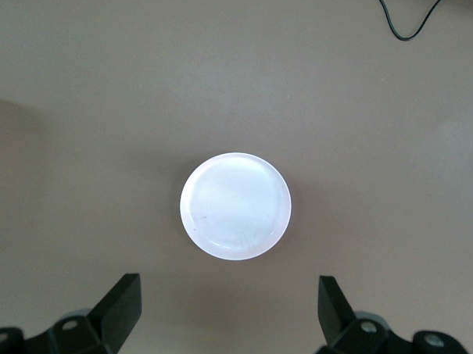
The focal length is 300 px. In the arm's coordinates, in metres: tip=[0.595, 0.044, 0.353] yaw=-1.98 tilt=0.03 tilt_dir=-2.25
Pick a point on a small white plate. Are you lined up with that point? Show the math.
Small white plate: at (235, 197)
Spot straight below the gripper: (236, 182)
Error right in the image ≈ -0.002 m
Error up in the image ≈ -0.026 m
Image right, in the arm's axes = (cos(yaw), sin(yaw)) = (cos(-1.98), sin(-1.98)) = (-0.398, -0.917)
Image up, in the arm's axes = (-sin(yaw), cos(yaw)) = (0.917, -0.398)
Move = error right × image right + error up × image up = -0.002 × (-0.398, -0.917) + (-0.026) × (0.917, -0.398) = (-0.023, 0.012) m
New position = tip + move = (0.595, 0.044) + (-0.023, 0.012) = (0.572, 0.056) m
Length of the move = √((-0.023)² + 0.012²) = 0.026 m
Lined up (within 0.02 m)? 0.026 ≥ 0.02, so no
